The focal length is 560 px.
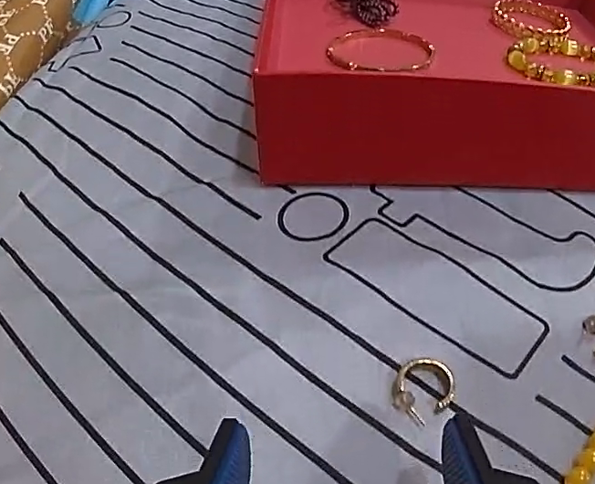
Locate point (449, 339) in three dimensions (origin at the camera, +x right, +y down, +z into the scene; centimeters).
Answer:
(4.6, 3.0, 16.6)

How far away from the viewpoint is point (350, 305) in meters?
0.18

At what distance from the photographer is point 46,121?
25.3cm

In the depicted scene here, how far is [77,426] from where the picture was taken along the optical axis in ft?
0.48

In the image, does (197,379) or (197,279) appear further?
(197,279)

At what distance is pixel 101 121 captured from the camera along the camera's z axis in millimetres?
252

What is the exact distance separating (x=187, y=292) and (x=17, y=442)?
7.2cm

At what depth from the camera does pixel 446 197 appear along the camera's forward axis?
0.21 m

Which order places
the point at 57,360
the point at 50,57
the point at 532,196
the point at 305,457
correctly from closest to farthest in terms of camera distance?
the point at 305,457
the point at 57,360
the point at 532,196
the point at 50,57

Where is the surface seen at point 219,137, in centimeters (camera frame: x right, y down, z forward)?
(-3.4, -4.6, 24.1)

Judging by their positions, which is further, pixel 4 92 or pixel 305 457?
pixel 4 92

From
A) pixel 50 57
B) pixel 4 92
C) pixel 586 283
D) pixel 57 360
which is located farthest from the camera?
pixel 50 57

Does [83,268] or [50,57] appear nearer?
[83,268]

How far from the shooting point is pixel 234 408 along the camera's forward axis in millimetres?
150

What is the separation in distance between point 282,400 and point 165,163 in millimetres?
118

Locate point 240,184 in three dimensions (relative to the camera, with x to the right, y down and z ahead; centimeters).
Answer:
(-2.2, -2.3, 21.7)

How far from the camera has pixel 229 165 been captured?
0.23 metres

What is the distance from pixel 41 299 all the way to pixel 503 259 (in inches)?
6.31

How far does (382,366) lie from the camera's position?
0.16 meters

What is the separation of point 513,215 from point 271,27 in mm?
130

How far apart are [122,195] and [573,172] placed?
0.590 feet

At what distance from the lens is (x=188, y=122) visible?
24.9cm

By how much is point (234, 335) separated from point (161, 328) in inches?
0.93
